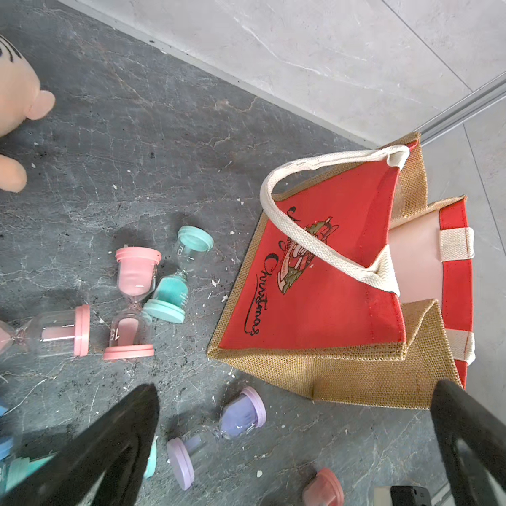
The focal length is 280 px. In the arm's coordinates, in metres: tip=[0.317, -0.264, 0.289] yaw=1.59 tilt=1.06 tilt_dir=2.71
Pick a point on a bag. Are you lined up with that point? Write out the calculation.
Bag: at (316, 327)
Spot straight below the gripper: (131, 388)
Gap right in the image: about 0.112 m
Gap up in the image: about 0.047 m
Image right, in the arm's axes = (cos(yaw), sin(yaw)) = (cos(1.59), sin(1.59)) = (-0.019, 1.000)
Image up, in the arm's axes = (-sin(yaw), cos(yaw)) = (-1.000, -0.019)
Move = gap right * image right + gap up * image up = 0.112 * (-0.019, 1.000) + 0.047 * (-1.000, -0.019) = (-0.049, 0.111) m
New position = tip + move = (0.317, -0.264) + (-0.049, 0.111) = (0.268, -0.153) m
Length of the move = sqrt((-0.049)^2 + 0.111^2) = 0.121 m
Lined up (within 0.02 m)? 0.121 >= 0.02, so no
